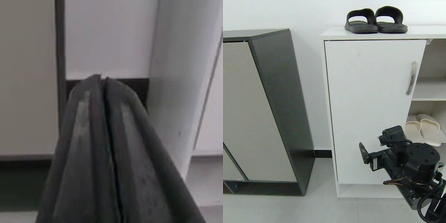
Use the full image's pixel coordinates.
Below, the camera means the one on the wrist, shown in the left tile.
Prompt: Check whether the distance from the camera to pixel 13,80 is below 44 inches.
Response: yes

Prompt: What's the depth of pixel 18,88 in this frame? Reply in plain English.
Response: The distance from the camera to pixel 18,88 comes out to 21.5 inches.

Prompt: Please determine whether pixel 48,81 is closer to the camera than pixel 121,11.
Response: yes

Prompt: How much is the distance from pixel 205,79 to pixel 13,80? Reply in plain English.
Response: Straight-line distance, pixel 205,79 to pixel 13,80: 9.4 inches.

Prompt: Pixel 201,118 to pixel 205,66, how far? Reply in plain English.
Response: A straight line from pixel 201,118 to pixel 205,66 would be 3.4 inches long.

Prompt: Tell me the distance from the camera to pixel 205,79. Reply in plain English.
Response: From where the picture was taken, pixel 205,79 is about 22.7 inches away.

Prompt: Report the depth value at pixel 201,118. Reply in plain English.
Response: The camera depth at pixel 201,118 is 24.4 inches.

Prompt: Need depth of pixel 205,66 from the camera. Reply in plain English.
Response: The z-distance from the camera to pixel 205,66 is 22.2 inches.

